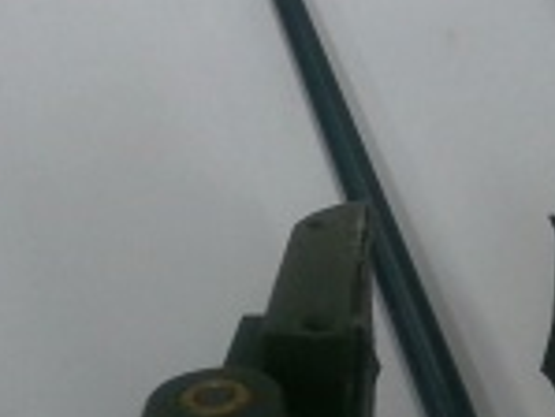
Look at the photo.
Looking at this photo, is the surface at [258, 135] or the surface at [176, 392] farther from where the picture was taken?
The surface at [258, 135] sits farther back.

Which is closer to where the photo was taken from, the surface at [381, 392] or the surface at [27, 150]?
The surface at [381, 392] is in front.

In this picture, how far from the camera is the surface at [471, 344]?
It's about 14.0cm away.

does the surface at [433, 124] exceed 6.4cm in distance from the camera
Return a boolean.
true

